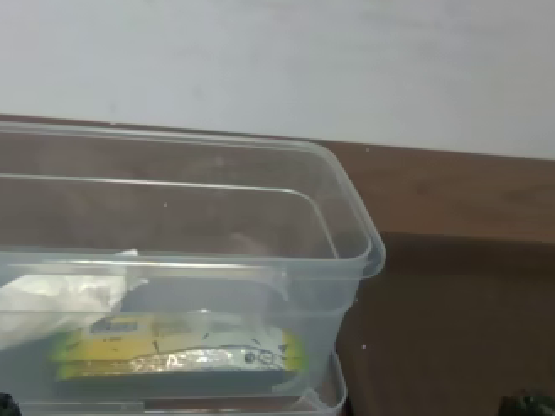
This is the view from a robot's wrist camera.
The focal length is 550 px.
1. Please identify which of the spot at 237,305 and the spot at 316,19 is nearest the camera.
The spot at 237,305.
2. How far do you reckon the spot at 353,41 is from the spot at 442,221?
21.3 centimeters.
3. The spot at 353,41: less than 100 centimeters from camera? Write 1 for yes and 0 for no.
1
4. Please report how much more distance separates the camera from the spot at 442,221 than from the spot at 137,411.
23.4 centimeters.
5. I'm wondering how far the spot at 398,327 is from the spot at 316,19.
33.9 centimeters.
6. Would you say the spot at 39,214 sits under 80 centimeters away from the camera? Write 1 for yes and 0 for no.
1
